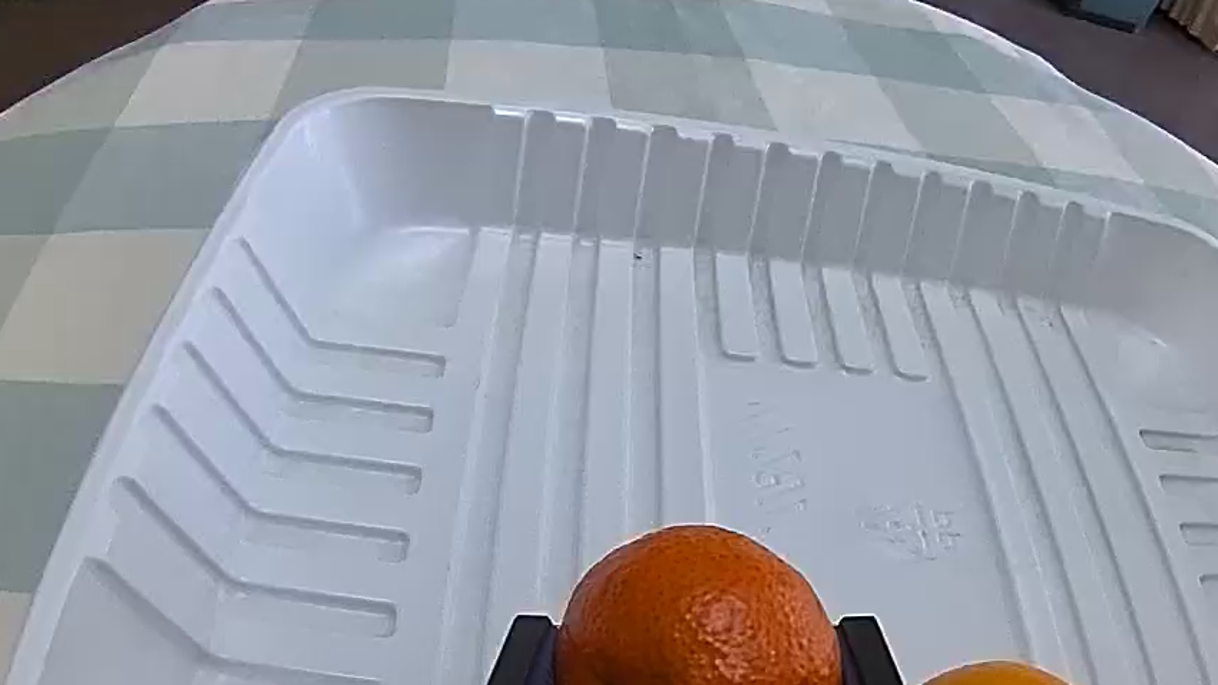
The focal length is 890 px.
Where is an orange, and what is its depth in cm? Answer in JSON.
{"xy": [699, 649], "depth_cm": 10.2}
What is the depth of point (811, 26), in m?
0.346
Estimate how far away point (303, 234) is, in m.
0.189
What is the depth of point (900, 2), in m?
0.391
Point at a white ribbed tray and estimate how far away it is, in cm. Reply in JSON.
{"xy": [460, 346], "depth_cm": 19.5}
